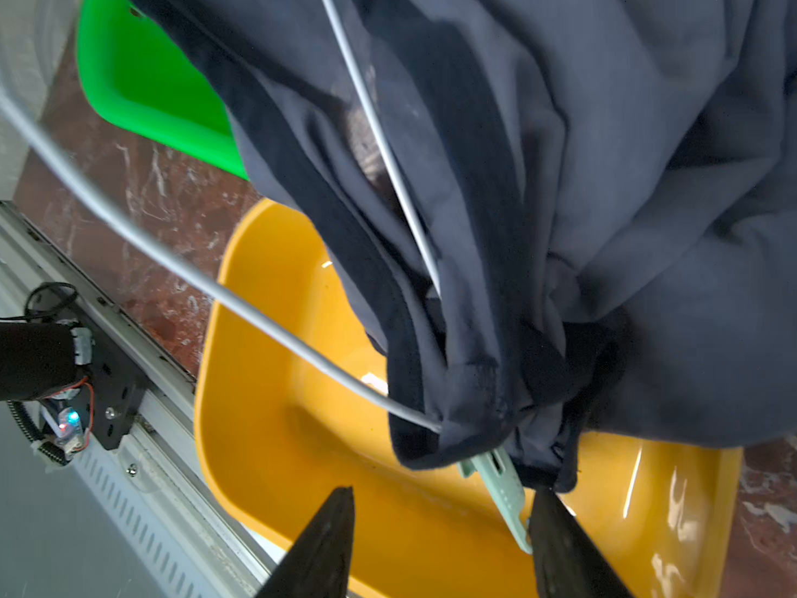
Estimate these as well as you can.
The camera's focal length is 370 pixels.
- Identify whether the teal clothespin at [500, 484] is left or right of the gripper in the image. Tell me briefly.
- For alignment with the teal clothespin at [500, 484], the direction of travel is right.
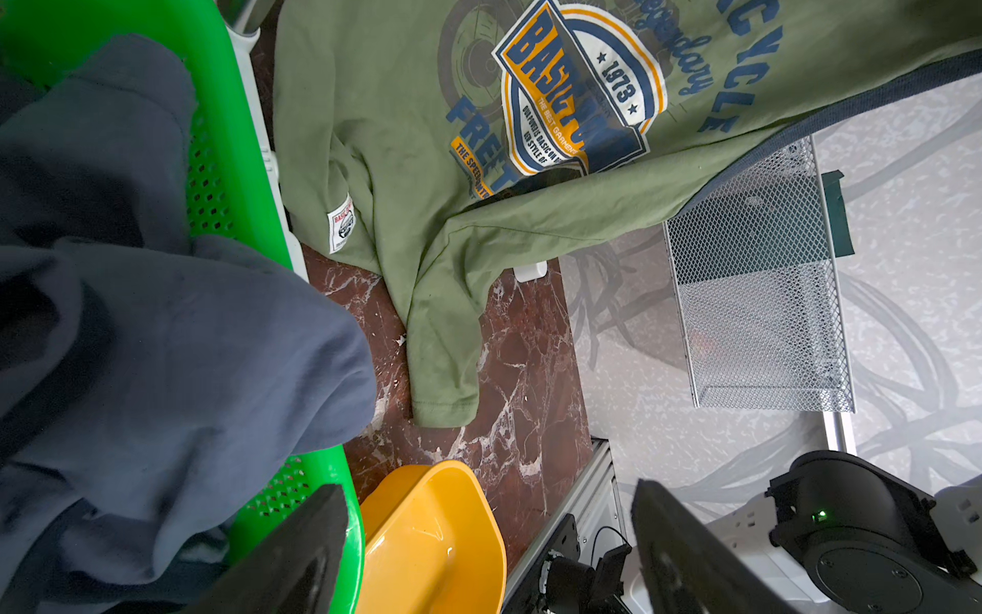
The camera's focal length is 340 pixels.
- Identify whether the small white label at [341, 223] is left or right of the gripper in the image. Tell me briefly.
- For alignment with the small white label at [341, 223], the direction of travel is left.
